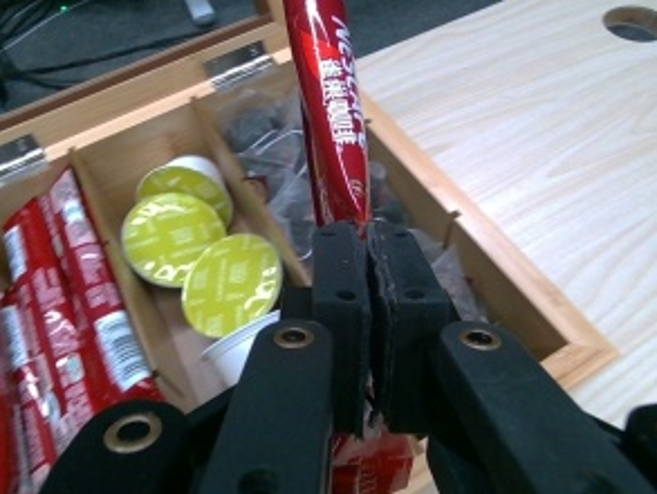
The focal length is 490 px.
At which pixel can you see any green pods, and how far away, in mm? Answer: (x=229, y=286), 232mm
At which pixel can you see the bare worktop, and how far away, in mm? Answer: (x=628, y=194), 302mm
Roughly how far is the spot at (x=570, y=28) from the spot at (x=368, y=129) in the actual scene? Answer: 262mm
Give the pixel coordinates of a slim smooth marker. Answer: I can't answer that: there isn't a slim smooth marker in the photo.
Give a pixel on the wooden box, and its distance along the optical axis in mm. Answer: (x=539, y=340), 191mm
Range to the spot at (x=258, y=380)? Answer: 64mm
